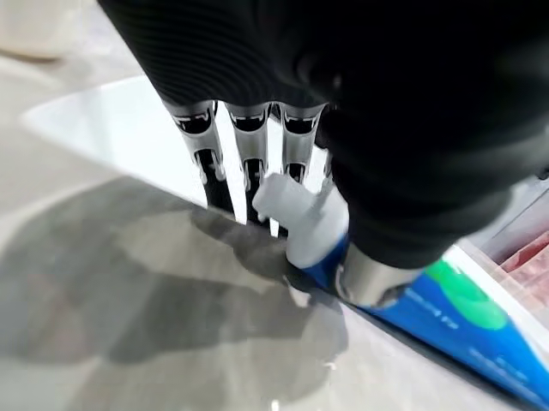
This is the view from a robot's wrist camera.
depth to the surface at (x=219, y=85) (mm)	81
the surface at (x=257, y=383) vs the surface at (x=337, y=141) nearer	surface at (x=337, y=141)
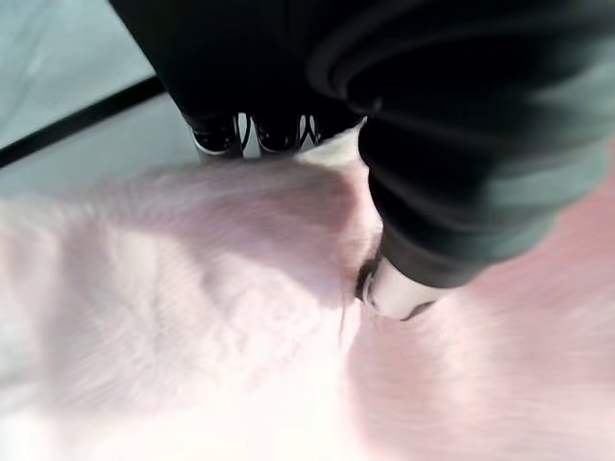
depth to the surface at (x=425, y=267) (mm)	78
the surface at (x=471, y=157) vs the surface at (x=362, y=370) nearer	surface at (x=471, y=157)
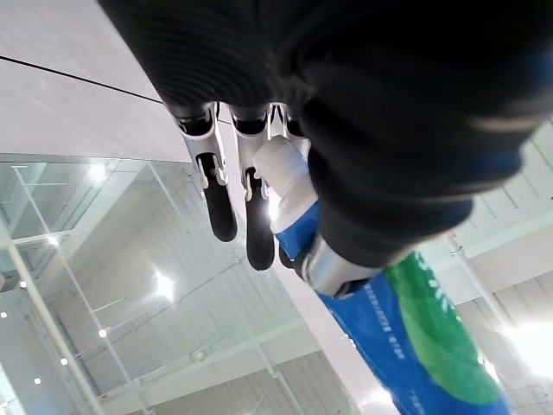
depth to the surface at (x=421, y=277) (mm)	99
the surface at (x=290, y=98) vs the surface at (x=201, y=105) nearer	surface at (x=290, y=98)
